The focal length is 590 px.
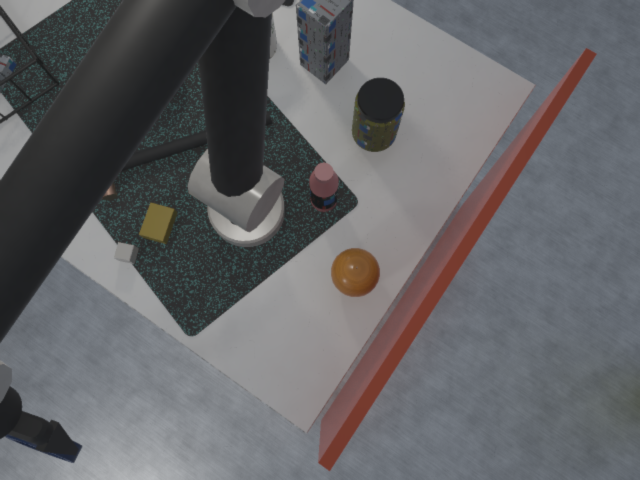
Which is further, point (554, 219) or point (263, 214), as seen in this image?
point (554, 219)

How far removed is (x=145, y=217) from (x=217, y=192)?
21.8 cm

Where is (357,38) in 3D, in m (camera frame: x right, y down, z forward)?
(0.073, -0.391, 1.139)

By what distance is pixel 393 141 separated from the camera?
1074mm

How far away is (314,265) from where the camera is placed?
1.03 meters

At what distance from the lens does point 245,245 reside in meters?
1.02

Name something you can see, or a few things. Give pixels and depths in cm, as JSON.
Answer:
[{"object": "jar", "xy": [377, 114], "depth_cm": 95.5}, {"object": "box", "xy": [158, 223], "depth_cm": 102.5}]

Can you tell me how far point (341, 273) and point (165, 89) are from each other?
516mm

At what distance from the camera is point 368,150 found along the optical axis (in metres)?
1.07

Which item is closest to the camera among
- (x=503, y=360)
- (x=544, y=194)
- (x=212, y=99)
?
(x=212, y=99)

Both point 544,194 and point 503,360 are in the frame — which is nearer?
point 503,360

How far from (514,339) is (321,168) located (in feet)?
3.54

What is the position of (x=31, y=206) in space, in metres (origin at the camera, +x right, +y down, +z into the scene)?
(-0.244, -0.028, 0.497)

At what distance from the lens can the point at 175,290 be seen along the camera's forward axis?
1024 millimetres

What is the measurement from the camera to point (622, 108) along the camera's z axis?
1909mm

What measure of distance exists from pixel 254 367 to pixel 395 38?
675mm

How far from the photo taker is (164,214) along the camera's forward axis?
1.03m

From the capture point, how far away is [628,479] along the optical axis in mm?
1647
